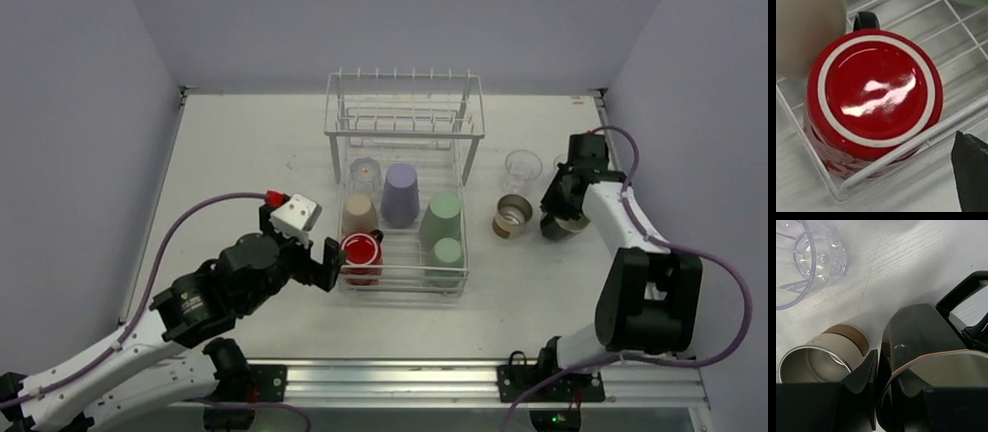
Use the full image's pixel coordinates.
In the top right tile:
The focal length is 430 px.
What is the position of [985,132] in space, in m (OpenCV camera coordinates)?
(0.092, 0.024, 0.398)

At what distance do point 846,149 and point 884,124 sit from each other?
2.6 centimetres

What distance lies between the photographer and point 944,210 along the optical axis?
0.37 meters

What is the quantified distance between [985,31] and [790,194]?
0.24 m

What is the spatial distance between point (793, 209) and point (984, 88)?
0.669 ft

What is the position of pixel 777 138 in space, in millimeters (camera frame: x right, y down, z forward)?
(-91, 28, 368)

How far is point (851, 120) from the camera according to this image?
246 millimetres

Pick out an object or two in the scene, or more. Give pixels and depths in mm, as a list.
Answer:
- red cup (872,94): 252 mm

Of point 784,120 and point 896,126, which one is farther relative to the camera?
point 784,120

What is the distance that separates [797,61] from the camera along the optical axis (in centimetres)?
29.6

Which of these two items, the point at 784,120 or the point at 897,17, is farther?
the point at 897,17

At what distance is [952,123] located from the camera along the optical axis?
246 millimetres

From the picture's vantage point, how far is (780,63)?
0.983ft

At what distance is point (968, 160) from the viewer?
131mm

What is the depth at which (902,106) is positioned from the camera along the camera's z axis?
25.2 centimetres

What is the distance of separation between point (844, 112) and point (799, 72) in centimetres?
8.1

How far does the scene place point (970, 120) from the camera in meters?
0.40
